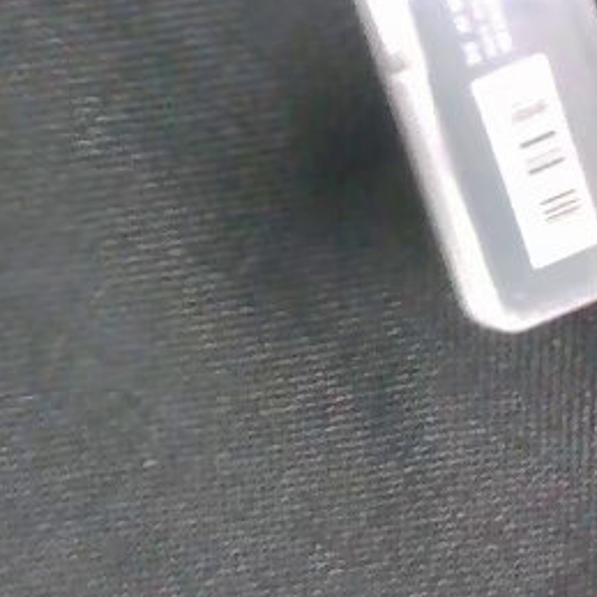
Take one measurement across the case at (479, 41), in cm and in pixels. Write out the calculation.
Actual size: about 3.7 cm
Edge pixels: (382, 75), (596, 2)
Size in the image = sqrt((596 - 382)^2 + (75 - 2)^2) = 226 px
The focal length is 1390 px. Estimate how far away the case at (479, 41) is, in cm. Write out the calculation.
Distance from the camera = focal length * actual size / size in the image = 1390 * 3.7 / 226 = 22.8 cm
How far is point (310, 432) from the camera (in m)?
0.26
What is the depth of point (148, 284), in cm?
24.9
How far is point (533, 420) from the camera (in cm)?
26.0
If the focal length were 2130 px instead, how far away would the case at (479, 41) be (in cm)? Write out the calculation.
Distance from the camera = focal length * actual size / size in the image = 2130 * 3.7 / 226 = 34.9 cm
